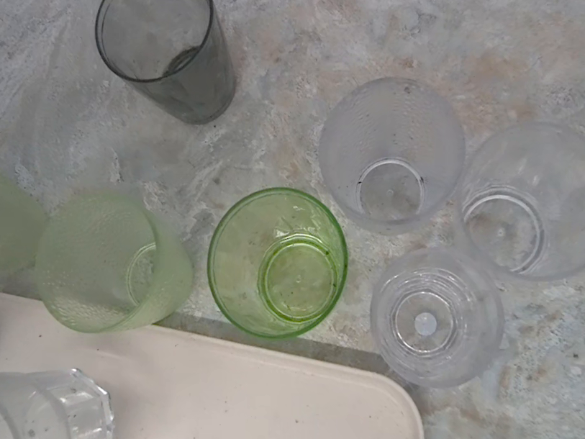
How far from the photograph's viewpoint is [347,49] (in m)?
0.356

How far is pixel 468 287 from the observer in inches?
11.75

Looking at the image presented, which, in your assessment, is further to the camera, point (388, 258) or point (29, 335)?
point (29, 335)

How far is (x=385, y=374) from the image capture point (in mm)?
300

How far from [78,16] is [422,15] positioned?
27.0 cm

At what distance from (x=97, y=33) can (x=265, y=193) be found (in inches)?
5.66

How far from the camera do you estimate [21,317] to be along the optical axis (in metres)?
0.353

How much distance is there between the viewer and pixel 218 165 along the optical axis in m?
0.355

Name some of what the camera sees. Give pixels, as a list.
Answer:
- smoky grey glass (162, 37)

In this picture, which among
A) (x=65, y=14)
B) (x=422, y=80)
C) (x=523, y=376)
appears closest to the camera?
(x=523, y=376)

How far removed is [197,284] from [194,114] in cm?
11.0

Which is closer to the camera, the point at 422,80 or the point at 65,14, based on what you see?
the point at 422,80

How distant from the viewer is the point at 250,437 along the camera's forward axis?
11.94 inches

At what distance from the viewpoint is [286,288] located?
323mm

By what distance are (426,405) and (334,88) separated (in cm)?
21.1

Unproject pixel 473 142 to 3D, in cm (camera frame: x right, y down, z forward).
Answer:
(12.0, -4.7, 32.4)

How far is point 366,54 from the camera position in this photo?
1.156 ft

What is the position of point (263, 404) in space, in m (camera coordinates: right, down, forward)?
(-0.019, 0.112, 0.306)
